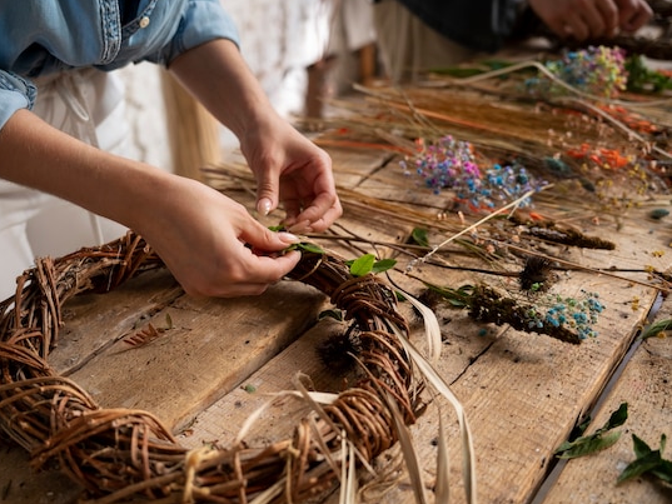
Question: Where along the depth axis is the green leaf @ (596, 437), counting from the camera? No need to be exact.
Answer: 109 centimeters.

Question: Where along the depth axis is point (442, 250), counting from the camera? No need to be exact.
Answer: 142 centimeters.

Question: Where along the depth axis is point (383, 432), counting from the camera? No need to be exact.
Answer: 104 centimeters.

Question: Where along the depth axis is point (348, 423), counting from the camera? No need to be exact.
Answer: 103 centimeters.

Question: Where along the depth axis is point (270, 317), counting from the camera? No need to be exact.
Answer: 127 centimeters.

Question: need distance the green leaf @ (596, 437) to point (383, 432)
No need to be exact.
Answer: 21 centimeters.

